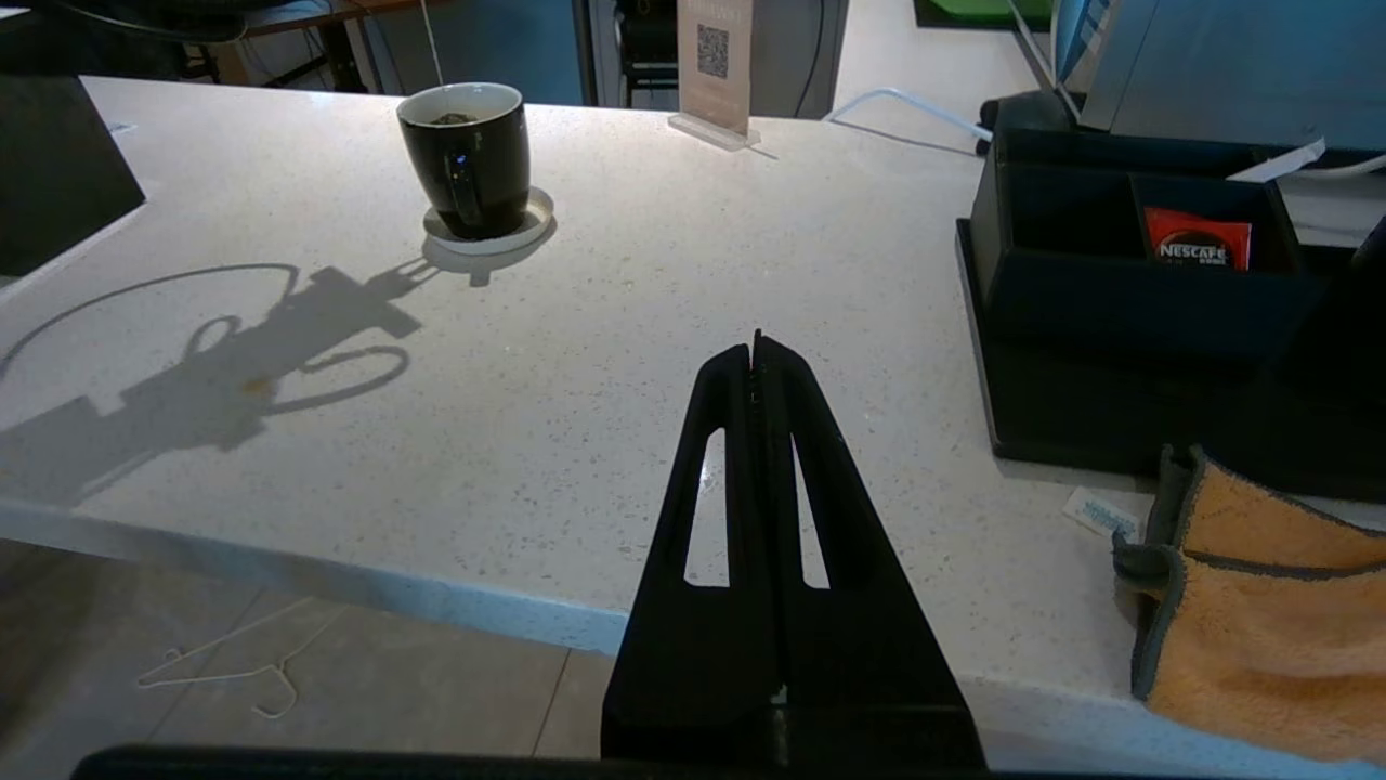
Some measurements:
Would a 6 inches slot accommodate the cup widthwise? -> Yes.
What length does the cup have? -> About 4.7 inches, I think.
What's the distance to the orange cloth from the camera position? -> 10.6 inches or so.
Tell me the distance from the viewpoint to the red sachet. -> Roughly 17.2 inches.
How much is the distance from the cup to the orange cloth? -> approx 19.5 inches
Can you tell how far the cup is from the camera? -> 18.9 inches, roughly.
